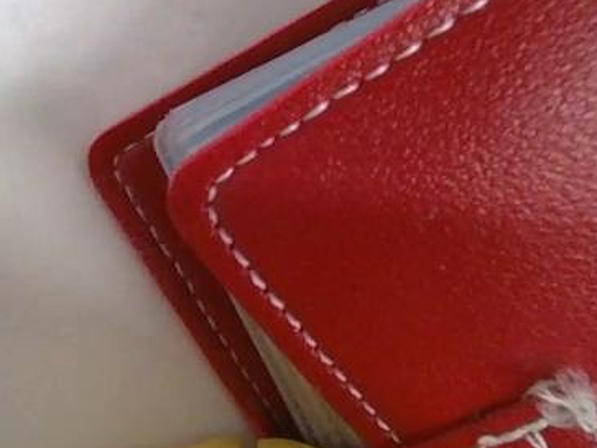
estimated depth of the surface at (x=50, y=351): 0.080m
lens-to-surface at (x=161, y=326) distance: 0.086m
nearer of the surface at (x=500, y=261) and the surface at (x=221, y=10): the surface at (x=500, y=261)
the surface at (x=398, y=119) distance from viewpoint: 0.062m
